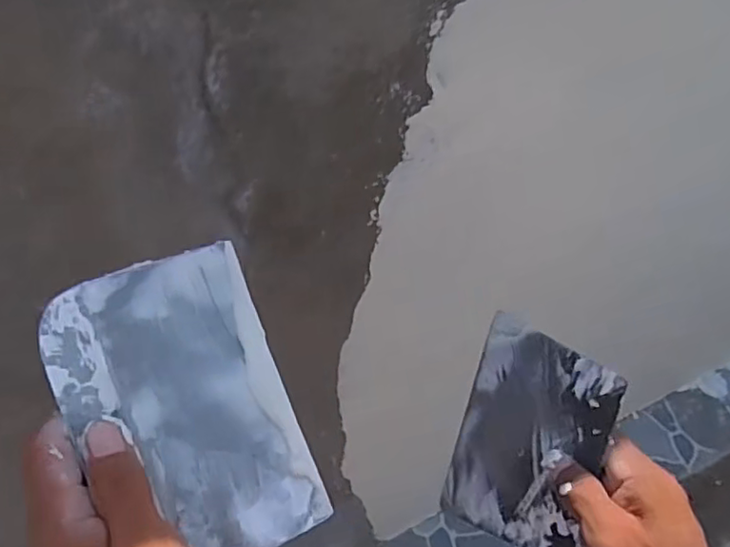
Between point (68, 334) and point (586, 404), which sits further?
point (586, 404)

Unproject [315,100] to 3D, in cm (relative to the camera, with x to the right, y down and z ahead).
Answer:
(-3.2, -11.2, 40.9)

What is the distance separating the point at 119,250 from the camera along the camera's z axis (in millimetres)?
402

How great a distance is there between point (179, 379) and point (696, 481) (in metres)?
0.871

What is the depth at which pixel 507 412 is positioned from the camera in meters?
0.398

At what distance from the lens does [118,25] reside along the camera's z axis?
33.1cm

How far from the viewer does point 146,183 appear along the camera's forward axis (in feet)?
1.274

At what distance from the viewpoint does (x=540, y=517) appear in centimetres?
37.6

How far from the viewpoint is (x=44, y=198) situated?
367 millimetres

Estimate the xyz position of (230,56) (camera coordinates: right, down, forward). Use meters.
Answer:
(-0.078, -0.125, 0.367)

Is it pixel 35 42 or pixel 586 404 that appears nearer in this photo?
pixel 35 42

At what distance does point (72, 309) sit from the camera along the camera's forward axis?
0.278 m

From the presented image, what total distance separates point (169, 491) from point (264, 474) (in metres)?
0.043

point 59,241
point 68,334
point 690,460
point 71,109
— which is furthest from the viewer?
point 690,460

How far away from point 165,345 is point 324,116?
0.200 meters

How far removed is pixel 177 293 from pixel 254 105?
0.148 m

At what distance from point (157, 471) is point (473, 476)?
0.217 meters

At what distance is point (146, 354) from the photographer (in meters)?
0.286

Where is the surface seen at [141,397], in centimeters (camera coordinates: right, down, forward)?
(-10.1, 5.6, 28.0)

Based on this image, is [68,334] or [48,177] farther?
[48,177]

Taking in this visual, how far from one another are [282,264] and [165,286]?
0.189 meters

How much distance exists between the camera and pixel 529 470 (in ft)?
1.255

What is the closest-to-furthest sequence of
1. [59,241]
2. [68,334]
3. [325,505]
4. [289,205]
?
[68,334], [325,505], [59,241], [289,205]
